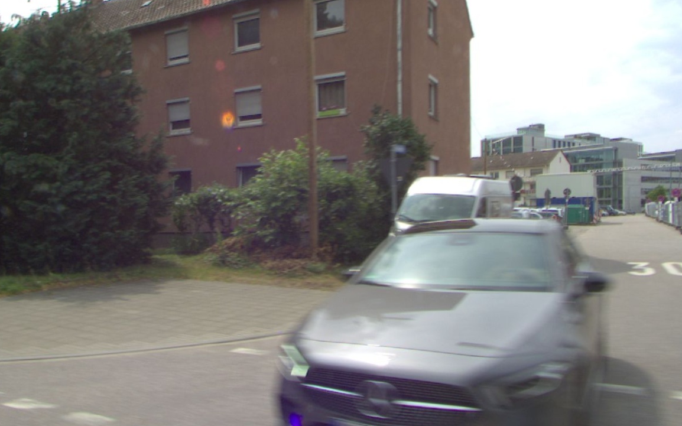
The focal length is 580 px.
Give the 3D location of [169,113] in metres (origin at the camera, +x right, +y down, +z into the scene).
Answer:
(-7.21, -4.03, 23.66)

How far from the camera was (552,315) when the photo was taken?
360 centimetres

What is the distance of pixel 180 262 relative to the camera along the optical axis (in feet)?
53.1

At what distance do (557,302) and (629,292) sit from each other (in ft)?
30.0

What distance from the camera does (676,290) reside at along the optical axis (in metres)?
12.2

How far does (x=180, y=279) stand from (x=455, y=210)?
350 inches

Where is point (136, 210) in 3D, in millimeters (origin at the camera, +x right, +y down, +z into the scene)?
(-5157, -81, 14026)

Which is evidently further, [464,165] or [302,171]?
[464,165]

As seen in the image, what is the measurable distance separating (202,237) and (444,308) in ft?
54.3

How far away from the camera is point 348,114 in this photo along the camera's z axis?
20.3m

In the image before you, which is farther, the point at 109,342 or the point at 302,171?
the point at 302,171

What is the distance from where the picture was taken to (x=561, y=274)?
4157mm

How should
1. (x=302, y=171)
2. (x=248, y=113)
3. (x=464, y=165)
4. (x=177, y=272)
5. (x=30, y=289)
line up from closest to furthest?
(x=30, y=289)
(x=177, y=272)
(x=302, y=171)
(x=248, y=113)
(x=464, y=165)

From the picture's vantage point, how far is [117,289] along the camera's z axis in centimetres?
1163

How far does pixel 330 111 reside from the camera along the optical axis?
20668mm

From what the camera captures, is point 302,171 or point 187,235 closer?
point 302,171

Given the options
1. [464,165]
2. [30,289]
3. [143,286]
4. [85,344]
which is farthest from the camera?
[464,165]

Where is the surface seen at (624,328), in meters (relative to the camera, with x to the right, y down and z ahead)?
(3.65, 1.47, 8.20)

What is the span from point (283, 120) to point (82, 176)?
9296mm

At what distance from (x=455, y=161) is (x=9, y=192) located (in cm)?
1764

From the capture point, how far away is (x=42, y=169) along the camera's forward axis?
12.3 metres

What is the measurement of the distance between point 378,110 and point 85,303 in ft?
35.7

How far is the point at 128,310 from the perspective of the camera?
925 cm
